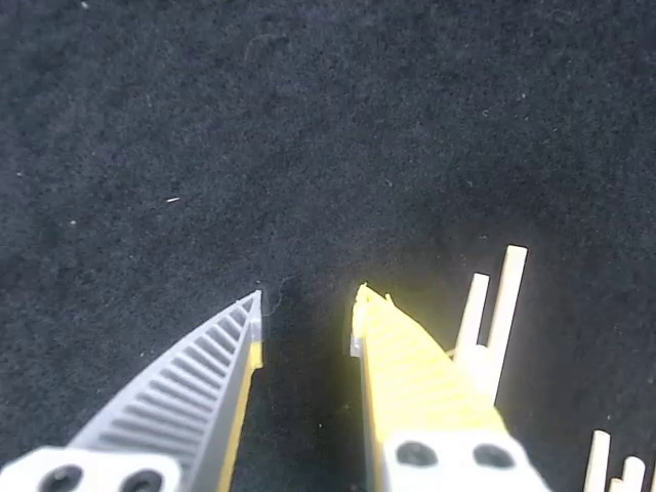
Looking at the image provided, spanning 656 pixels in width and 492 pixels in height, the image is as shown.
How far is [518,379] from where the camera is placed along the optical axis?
0.488ft

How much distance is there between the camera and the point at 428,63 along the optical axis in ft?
0.446

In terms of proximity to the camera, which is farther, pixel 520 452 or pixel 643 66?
pixel 643 66

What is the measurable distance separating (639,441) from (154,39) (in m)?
0.197

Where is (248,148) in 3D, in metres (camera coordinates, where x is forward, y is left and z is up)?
(0.130, 0.019, 0.026)

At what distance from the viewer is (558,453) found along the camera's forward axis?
0.502 ft

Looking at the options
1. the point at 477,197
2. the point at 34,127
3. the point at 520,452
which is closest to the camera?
the point at 520,452

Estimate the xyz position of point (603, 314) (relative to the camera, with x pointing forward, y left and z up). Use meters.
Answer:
(0.152, -0.093, -0.024)

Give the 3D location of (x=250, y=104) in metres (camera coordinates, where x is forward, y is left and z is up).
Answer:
(0.129, 0.018, 0.038)

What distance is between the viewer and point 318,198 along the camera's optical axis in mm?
134

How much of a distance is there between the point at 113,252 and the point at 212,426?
65 mm

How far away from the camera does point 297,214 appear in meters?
0.133

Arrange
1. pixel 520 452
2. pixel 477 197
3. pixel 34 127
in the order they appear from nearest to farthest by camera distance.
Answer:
pixel 520 452 < pixel 34 127 < pixel 477 197

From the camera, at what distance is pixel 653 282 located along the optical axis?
15.4 cm

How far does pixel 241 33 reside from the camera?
0.127 m

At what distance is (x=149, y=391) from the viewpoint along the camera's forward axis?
8.9cm

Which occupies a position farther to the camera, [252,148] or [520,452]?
[252,148]

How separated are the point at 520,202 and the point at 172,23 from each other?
0.113 meters

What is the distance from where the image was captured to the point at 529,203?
0.474 ft

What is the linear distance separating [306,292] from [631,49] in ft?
0.418

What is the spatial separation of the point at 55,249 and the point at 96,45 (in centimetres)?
5.4

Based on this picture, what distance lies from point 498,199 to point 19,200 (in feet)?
0.441

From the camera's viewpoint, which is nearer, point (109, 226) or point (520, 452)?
point (520, 452)
